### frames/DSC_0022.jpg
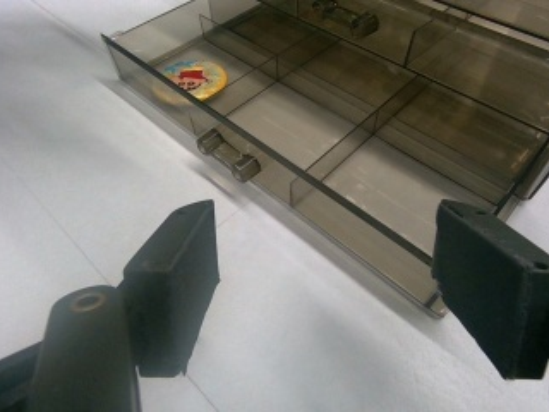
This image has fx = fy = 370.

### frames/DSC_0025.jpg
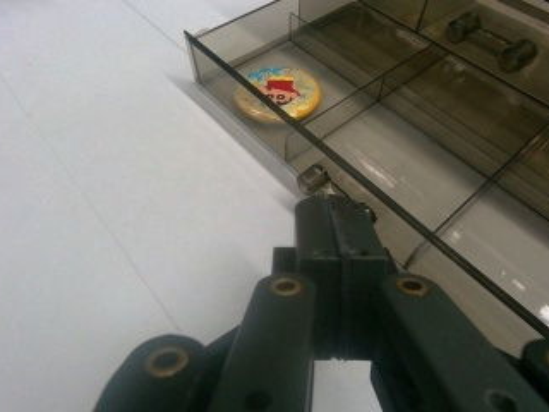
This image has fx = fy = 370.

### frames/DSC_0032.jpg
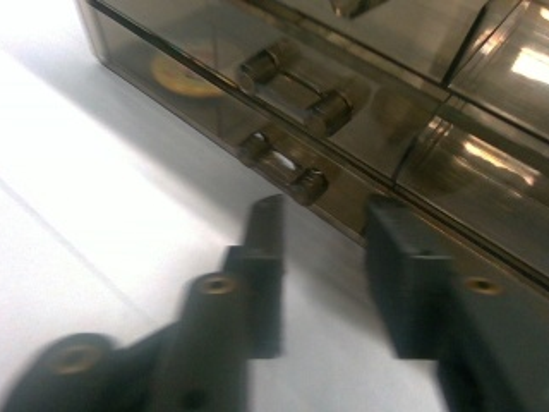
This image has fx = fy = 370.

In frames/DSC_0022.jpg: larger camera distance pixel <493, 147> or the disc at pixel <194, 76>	the disc at pixel <194, 76>
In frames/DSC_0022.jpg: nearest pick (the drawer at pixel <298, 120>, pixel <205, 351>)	pixel <205, 351>
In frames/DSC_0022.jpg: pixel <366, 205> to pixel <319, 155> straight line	3.9 cm
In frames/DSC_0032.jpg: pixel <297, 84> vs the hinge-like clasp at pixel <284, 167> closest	pixel <297, 84>
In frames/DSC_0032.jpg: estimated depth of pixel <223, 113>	14.6 cm
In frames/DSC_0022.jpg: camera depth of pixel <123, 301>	6.8 cm
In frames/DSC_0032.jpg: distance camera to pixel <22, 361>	11.1 cm
